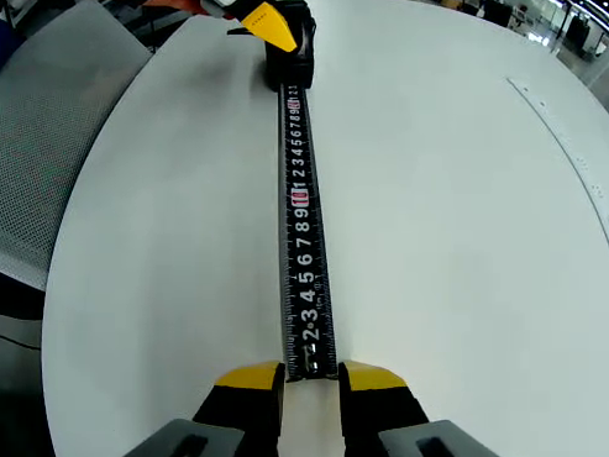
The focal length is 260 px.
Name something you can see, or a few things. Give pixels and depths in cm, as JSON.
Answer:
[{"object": "blade", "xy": [305, 221], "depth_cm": 14.9}, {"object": "black tape measure", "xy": [293, 69], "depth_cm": 20.7}]

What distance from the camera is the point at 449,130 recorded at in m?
0.197

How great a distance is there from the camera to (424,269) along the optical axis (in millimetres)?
143

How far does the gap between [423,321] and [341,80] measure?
229mm

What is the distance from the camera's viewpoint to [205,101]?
0.234m

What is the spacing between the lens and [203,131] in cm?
21.1

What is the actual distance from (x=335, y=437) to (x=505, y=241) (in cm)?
16.8

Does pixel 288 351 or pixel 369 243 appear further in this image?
pixel 369 243

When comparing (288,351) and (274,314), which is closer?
(288,351)

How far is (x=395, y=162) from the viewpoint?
0.181 m

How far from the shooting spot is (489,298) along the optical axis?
0.132 meters

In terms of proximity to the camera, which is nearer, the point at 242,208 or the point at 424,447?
the point at 424,447

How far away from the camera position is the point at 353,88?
0.745ft

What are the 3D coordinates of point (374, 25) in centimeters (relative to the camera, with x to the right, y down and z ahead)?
(11.6, -33.5, 32.5)

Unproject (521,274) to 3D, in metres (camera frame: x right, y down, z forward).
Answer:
(0.153, 0.030, 0.135)

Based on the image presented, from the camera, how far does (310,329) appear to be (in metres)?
0.116

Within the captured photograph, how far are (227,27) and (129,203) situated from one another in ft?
1.255

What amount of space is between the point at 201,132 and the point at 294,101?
0.085 meters
